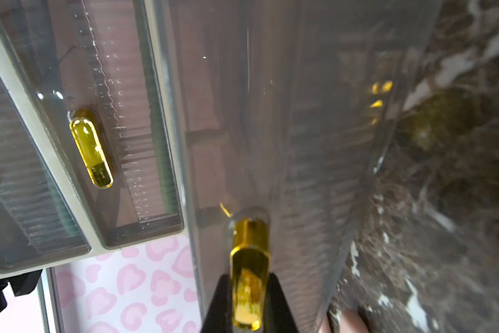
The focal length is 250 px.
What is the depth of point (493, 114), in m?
0.07
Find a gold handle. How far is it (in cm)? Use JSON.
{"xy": [83, 129], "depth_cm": 14.1}
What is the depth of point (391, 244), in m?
0.11
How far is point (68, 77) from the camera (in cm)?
13.1
